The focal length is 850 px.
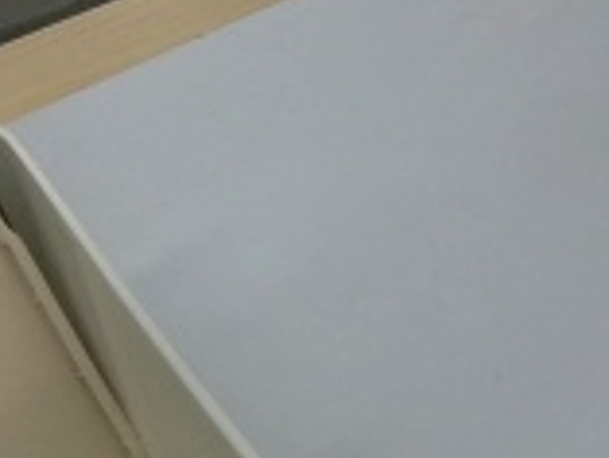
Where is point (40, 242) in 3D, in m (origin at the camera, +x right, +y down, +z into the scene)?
(-0.079, 0.004, 0.249)

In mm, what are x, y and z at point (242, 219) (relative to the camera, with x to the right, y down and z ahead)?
(-26, -4, 352)

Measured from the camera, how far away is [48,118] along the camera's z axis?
0.400 m

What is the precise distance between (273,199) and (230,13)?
191 mm

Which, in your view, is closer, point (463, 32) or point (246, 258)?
point (246, 258)

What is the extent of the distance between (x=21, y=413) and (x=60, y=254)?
48 millimetres

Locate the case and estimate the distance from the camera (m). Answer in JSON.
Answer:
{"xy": [17, 409], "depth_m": 0.242}

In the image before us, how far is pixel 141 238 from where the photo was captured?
343mm

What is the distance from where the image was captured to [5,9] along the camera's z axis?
175.0cm

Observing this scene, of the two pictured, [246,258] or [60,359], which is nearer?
[60,359]

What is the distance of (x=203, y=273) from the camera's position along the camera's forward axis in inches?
12.98

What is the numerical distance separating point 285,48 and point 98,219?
0.491 feet

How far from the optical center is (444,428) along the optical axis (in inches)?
11.13

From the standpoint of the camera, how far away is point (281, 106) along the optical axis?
406 mm

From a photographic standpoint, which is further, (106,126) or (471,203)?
(106,126)

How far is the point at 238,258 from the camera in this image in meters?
0.336

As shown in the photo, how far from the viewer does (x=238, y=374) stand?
0.974 feet

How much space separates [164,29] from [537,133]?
229mm
